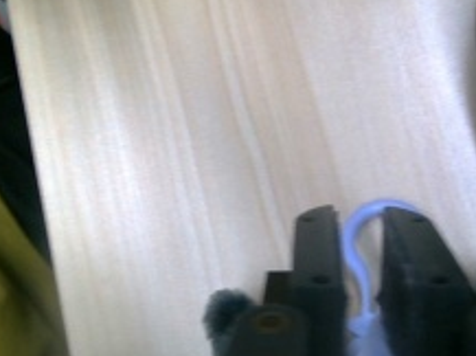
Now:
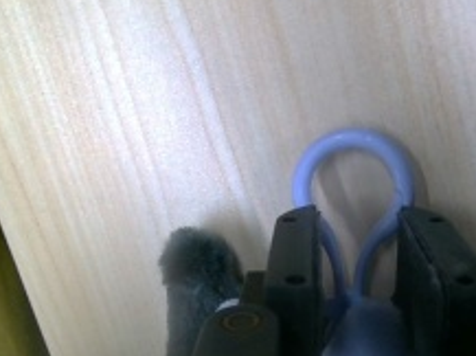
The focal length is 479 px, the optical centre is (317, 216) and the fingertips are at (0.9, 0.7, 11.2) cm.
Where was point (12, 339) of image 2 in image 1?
out of view
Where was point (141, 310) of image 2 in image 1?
out of view
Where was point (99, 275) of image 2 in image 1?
[148, 333]
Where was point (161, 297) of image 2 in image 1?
[205, 351]
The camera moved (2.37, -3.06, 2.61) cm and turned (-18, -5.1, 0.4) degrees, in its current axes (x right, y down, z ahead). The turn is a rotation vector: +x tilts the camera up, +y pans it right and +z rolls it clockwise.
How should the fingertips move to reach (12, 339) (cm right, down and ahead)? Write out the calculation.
Same point in image 1: out of view, so can't triangulate
Depth by eye: about 21.4 cm
Right of the camera: about -13.8 cm
Down from the camera: about 5.5 cm
Offset = (right, down, depth) - fingertips = (-13.8, 5.5, 21.4) - (0.9, 0.7, 11.2) = (-14.7, 4.8, 10.2) cm
Between the fingers? no
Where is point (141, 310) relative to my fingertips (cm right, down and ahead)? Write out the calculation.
Same point in image 1: out of view, so can't triangulate
Depth by eye: about 14.2 cm
Right of the camera = (x - centre x) * depth / focal length = (141 - 317) * 14.2 / 479 = -5.2 cm
Down from the camera = (y - centre y) * depth / focal length = (310 - 216) * 14.2 / 479 = 2.8 cm
Offset = (right, down, depth) - fingertips = (-5.2, 2.8, 14.2) - (0.9, 0.7, 11.2) = (-6.1, 2.1, 3.0) cm
Between the fingers? no
